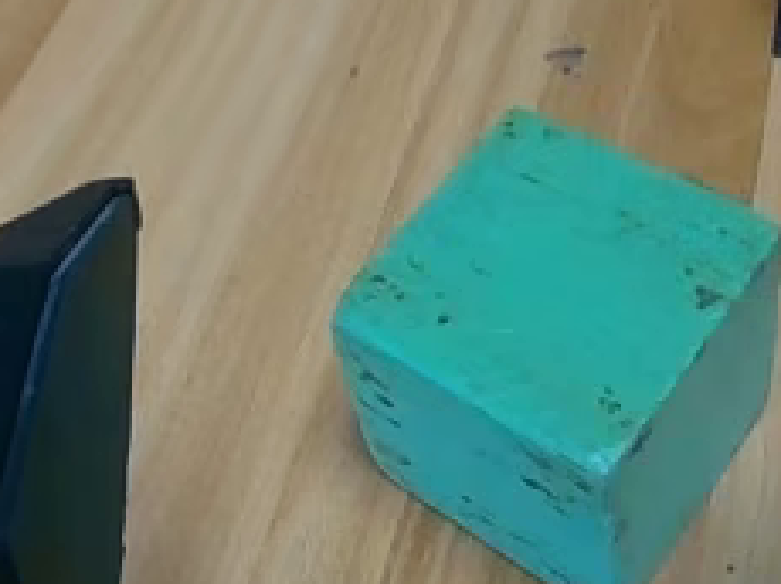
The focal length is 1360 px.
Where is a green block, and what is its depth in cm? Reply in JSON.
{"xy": [558, 341], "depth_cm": 16.2}
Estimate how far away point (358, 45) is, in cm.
25.7
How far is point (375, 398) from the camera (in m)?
0.178
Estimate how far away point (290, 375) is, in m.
0.210
